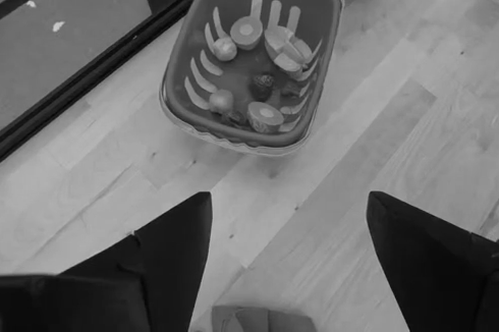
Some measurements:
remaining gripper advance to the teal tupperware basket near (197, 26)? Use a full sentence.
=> Counting only the direction the gripper points, the teal tupperware basket near (197, 26) is ahead of the jaw tips by 12.2 in.
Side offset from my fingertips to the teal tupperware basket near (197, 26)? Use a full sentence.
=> Relative to the jaws, the side-to-side position of the teal tupperware basket near (197, 26) is 3.4 in to the left.
